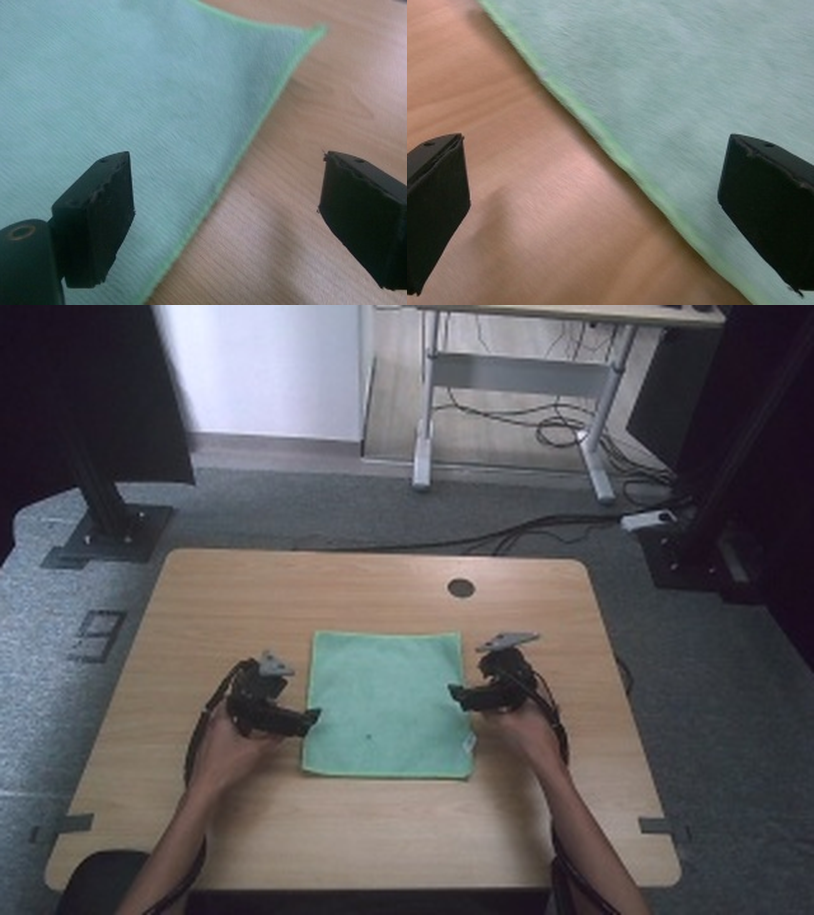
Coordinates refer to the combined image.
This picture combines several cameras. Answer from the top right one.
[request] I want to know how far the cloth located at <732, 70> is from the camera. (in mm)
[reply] Around 153 millimeters.
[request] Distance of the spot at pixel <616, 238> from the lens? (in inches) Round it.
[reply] Around 5 inches.
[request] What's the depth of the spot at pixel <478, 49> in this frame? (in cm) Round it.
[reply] About 14 centimeters from the camera.
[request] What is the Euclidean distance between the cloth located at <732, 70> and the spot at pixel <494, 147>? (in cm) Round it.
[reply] Around 12 centimeters, point to point.
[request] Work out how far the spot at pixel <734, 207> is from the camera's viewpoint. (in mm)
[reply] It's 93 millimeters away.
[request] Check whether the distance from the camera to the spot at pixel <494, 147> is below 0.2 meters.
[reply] Yes
